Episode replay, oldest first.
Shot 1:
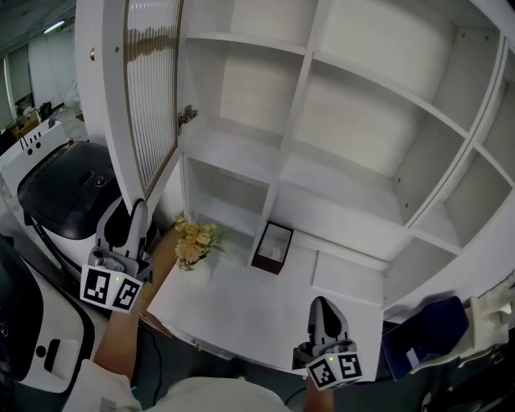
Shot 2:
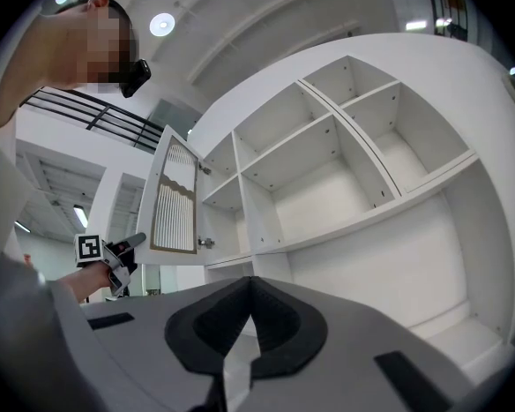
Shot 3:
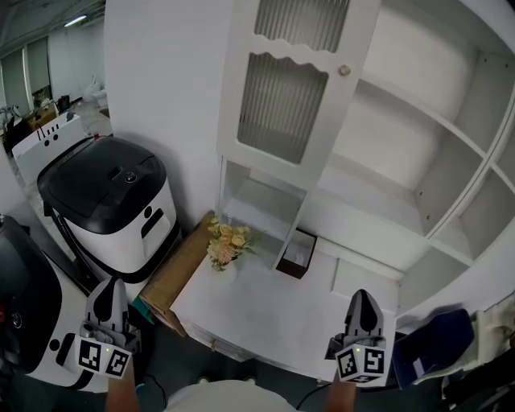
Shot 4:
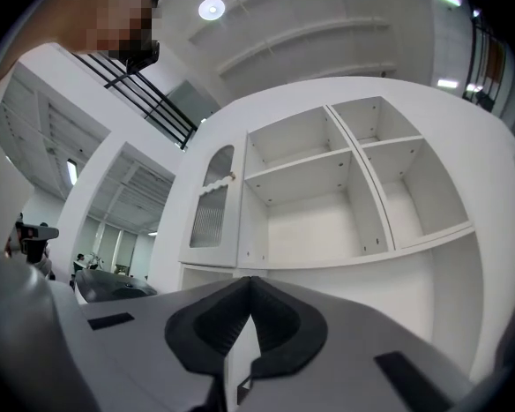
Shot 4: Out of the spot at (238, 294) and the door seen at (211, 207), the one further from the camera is the door seen at (211, 207).
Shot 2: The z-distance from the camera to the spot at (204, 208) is 65.1 cm.
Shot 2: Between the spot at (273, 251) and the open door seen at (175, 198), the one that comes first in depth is the spot at (273, 251).
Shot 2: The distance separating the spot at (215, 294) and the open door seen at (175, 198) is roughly 54.8 cm.
